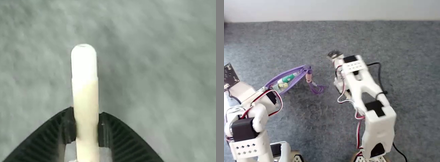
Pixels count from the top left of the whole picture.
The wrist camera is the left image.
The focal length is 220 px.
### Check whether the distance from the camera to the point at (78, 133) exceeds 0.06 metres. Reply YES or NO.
YES

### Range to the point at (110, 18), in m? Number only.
0.113

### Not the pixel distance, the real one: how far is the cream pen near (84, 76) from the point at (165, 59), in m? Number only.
0.046

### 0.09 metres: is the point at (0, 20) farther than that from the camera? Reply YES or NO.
YES

